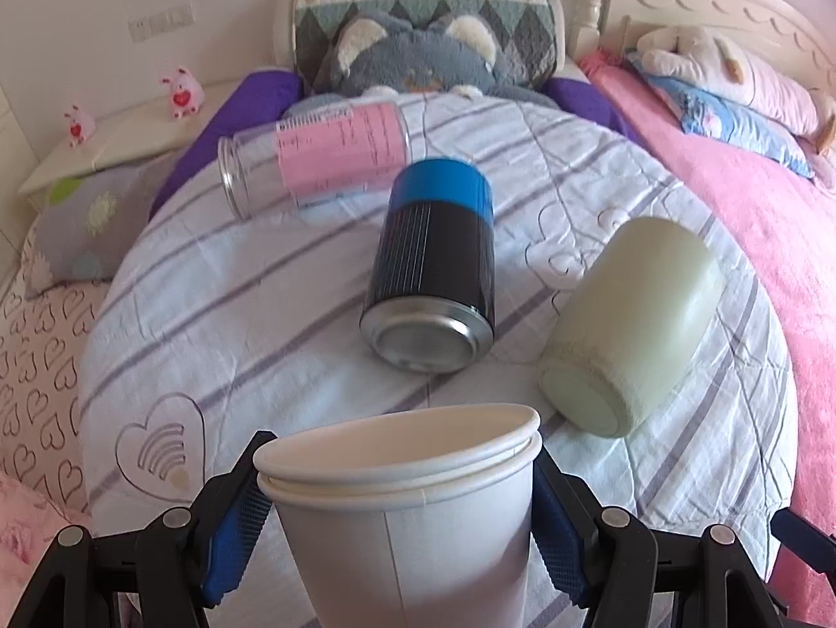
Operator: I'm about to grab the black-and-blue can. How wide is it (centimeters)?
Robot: 5.9 centimetres.
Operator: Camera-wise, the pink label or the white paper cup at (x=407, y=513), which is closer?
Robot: The white paper cup.
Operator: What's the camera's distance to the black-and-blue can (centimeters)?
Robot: 17.0 centimetres.
